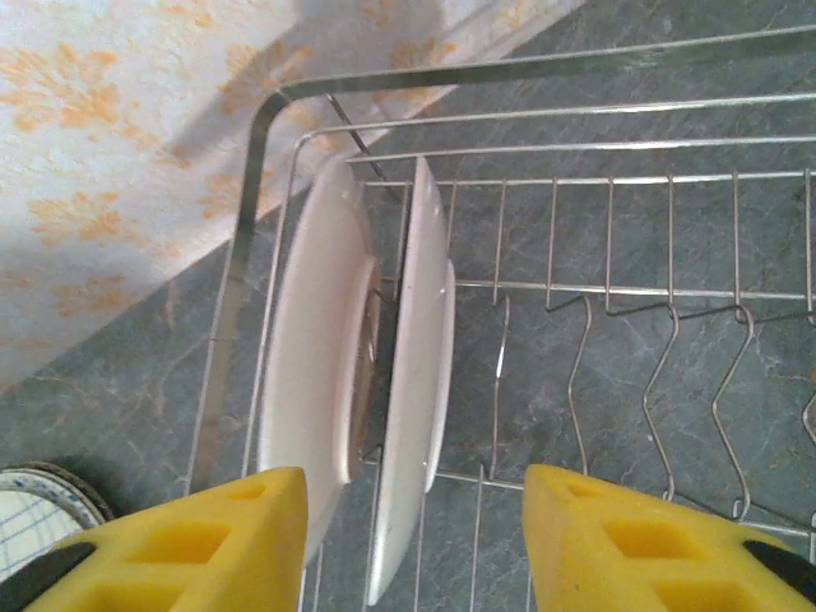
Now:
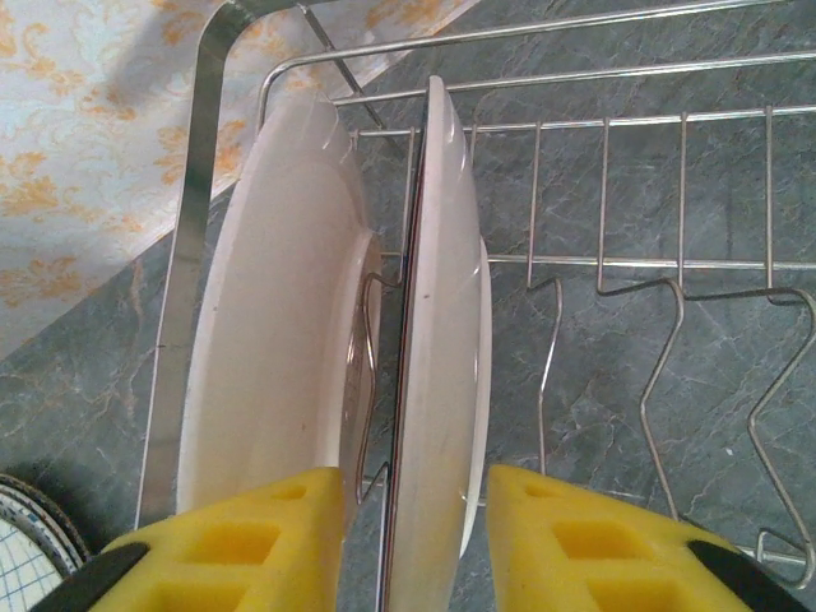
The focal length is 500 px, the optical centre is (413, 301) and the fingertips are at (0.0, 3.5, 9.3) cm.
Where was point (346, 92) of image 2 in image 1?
[354, 150]
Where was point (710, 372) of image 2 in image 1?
[635, 376]
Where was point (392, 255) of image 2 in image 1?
[389, 280]
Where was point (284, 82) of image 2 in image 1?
[309, 144]
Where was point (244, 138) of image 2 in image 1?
[271, 184]
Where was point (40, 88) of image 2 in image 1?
[126, 146]
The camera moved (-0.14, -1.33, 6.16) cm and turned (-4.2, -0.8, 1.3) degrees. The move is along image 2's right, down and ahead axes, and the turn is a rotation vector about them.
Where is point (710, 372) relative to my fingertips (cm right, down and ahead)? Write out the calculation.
Match in image 1: (635, 376)
Lens distortion: small
Corrected for the turn = (635, 376) rotated by (4.2, 0.8, -1.3) degrees = (643, 334)
Parallax in x = 643 - 710 = -67 px
Pixels from centre = 643 - 413 = 230 px
Depth = (focal length * move right - pixels from centre * move ahead) / parallax = (500 * (-0.14) - 230 * 6.16) / (-67) = (-70 - 1416.8) / (-67) = -1486.8 / (-67) = 22.2 cm
Right of the camera ≈ 13.4 cm
Down from the camera ≈ 3.2 cm
From the fingertips = (right, down, depth) - fingertips = (13.4, 3.2, 22.2) - (0.0, 3.5, 9.3) = (13.4, -0.3, 12.9) cm
Would the fingertips close on that exact spot? no
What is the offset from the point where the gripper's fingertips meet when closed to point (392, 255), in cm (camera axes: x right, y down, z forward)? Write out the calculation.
Match in image 1: (389, 280)
Lens distortion: small, but the point shifts too little to triangulate reliably
Depth by eye ≈ 25.8 cm
Right of the camera = (x - centre x) * depth / focal length = (392 - 413) * 25.8 / 500 = -1.1 cm
Down from the camera = (y - centre y) * depth / focal length = (255 - 301) * 25.8 / 500 = -2.4 cm
From the fingertips = (right, down, depth) - fingertips = (-1.1, -2.4, 25.8) - (0.0, 3.5, 9.3) = (-1.1, -5.9, 16.5) cm
Would the fingertips close on that exact spot? no
